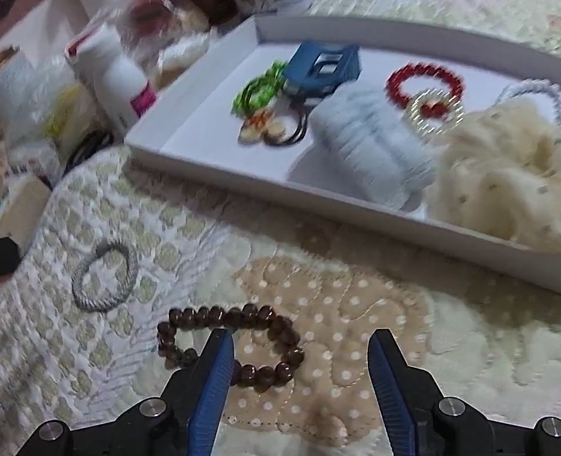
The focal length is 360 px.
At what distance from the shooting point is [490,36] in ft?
0.773

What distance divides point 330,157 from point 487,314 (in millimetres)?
135

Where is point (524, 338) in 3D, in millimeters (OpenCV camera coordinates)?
(122, 54, 141)

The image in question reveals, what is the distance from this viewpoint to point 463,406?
0.068m

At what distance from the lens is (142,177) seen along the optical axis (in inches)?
11.04

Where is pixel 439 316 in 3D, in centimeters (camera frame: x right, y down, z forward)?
(7.9, 4.4, 16.1)

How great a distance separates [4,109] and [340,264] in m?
0.374

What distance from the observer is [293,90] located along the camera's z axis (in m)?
0.262

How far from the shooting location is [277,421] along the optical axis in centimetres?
15.3

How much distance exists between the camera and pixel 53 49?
37.5 centimetres

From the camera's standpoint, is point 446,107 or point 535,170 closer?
point 535,170

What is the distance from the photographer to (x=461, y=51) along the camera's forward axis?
0.261m

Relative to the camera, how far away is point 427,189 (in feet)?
0.643

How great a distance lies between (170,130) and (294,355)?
0.739 ft

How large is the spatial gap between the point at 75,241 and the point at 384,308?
24.2cm

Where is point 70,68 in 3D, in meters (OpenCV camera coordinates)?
(-0.234, -0.180, 0.318)

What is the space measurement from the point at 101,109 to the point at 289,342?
316 mm

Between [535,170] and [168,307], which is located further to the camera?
[168,307]

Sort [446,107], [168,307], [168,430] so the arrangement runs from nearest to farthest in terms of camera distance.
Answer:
[168,430] < [168,307] < [446,107]

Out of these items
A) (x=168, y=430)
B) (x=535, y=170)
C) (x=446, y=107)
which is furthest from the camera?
(x=446, y=107)

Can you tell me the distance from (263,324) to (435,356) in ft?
0.293

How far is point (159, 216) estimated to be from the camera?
0.250 m

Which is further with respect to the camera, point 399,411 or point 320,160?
point 320,160
